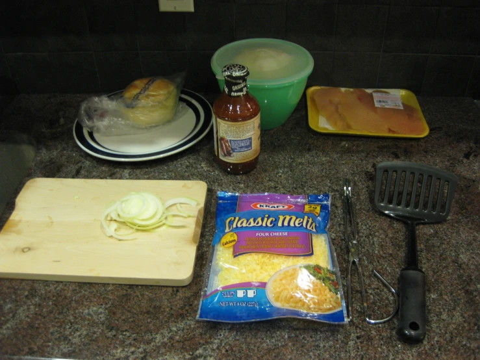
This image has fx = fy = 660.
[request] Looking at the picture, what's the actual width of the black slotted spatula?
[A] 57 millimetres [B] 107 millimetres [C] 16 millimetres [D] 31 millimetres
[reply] [B] 107 millimetres
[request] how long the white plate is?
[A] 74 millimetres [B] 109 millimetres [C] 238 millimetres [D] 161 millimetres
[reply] [C] 238 millimetres
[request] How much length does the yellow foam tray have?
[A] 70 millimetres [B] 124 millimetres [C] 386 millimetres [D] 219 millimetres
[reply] [D] 219 millimetres
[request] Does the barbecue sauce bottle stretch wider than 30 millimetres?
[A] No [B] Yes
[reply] [B] Yes
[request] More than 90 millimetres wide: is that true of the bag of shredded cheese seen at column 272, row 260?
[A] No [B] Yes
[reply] [B] Yes
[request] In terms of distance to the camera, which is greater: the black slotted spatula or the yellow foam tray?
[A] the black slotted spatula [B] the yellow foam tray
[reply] [B] the yellow foam tray
